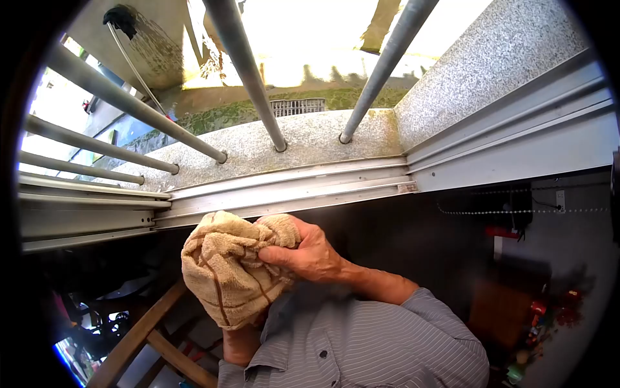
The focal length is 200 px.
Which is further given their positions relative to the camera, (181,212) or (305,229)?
(181,212)

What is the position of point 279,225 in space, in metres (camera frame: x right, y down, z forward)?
(-0.057, 0.039, 0.255)

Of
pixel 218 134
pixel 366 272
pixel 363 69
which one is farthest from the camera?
pixel 363 69

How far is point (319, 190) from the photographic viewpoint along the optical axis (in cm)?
37.0

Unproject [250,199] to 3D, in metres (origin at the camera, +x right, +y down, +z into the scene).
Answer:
(-0.135, 0.006, 0.357)

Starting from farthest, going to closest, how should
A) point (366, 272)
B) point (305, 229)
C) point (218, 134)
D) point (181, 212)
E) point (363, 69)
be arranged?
point (363, 69) → point (218, 134) → point (181, 212) → point (366, 272) → point (305, 229)

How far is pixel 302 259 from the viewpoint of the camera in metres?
0.250

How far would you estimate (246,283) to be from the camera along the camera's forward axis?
21.2 centimetres

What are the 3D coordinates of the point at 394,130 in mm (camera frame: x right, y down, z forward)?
(172, -157, 437)

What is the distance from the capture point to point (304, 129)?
419 millimetres

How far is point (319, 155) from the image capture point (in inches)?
16.53

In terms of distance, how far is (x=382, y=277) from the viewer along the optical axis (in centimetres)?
31.3

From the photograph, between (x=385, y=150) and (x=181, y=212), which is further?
(x=385, y=150)

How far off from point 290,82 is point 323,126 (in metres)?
1.474

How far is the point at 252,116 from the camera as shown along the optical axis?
144.4cm

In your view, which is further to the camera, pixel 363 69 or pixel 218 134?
pixel 363 69

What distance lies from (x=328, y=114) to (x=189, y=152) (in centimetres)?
34.5

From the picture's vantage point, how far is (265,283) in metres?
0.256

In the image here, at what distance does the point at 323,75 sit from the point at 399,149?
1536mm

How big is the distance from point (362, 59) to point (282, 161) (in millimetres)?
1730

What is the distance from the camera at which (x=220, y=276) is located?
181mm

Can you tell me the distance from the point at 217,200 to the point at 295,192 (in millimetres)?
160

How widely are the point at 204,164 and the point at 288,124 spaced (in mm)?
214
